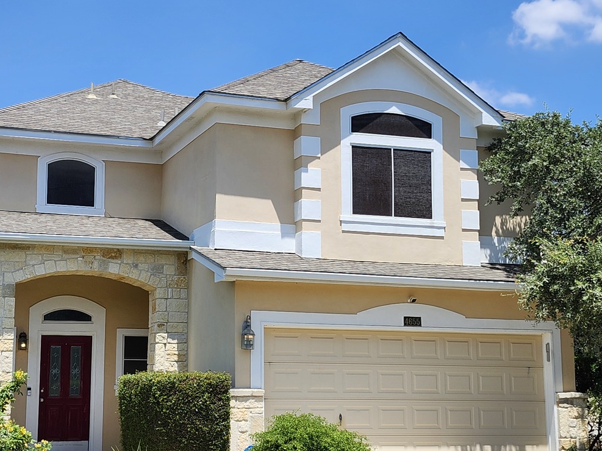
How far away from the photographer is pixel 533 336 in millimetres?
14421

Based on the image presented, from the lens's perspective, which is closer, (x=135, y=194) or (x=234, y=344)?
(x=234, y=344)

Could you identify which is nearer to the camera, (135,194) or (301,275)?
(301,275)

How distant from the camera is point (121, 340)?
16.3m

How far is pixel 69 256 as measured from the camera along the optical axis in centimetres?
1416

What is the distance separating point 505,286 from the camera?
13767 mm

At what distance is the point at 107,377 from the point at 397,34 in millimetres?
8420

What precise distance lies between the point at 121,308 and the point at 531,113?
8.57 metres

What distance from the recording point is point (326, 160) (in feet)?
47.2

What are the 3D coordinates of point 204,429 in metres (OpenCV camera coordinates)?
(-1.38, 2.92, 11.82)

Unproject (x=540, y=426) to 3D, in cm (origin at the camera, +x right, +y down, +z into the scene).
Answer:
(402, 338, 1415)

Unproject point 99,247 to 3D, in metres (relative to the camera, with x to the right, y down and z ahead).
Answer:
(-3.50, 0.38, 14.38)

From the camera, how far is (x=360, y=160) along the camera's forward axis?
48.1ft

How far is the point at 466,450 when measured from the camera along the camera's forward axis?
45.1 ft

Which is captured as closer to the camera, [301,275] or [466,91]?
[301,275]

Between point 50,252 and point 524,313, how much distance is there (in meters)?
8.08

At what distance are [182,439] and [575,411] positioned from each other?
6.69 m

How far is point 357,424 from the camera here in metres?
13.2

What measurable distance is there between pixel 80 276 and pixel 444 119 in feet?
24.7

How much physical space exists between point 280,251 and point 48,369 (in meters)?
5.42

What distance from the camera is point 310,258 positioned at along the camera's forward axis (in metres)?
13.9
